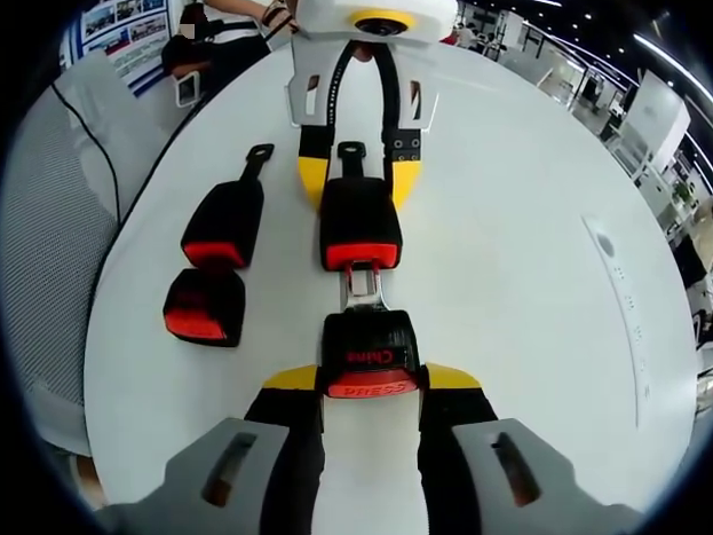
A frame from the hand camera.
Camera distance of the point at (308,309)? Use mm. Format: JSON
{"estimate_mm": 154}
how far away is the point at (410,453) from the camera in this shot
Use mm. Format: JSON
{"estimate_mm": 110}
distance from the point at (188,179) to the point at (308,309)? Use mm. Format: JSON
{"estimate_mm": 220}
